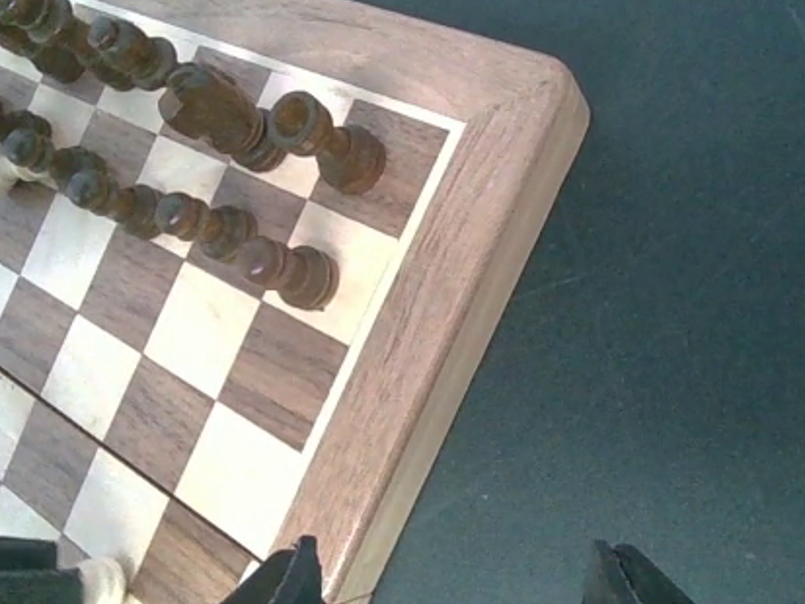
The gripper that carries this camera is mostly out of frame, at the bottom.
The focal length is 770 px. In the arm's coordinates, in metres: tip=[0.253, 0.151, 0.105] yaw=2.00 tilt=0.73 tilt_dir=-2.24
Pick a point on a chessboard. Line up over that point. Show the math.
Chessboard: at (45, 375)
Where the gripper would land: (603, 532)
Error right in the image ≈ -0.162 m
Error up in the image ≈ 0.042 m
Image right, in the arm's axes = (cos(yaw), sin(yaw)) = (cos(2.00), sin(2.00)) = (-0.416, 0.909)
Image up, in the arm's axes = (-sin(yaw), cos(yaw)) = (-0.909, -0.416)
Move = error right * image right + error up * image up = -0.162 * (-0.416, 0.909) + 0.042 * (-0.909, -0.416) = (0.029, -0.165) m
Target = tip + move = (0.253, 0.151) + (0.029, -0.165) = (0.282, -0.014) m
Distance to move = sqrt(0.029^2 + (-0.165)^2) = 0.168 m
Lined up before moving (within 0.02 m)? 0.168 >= 0.02, so no
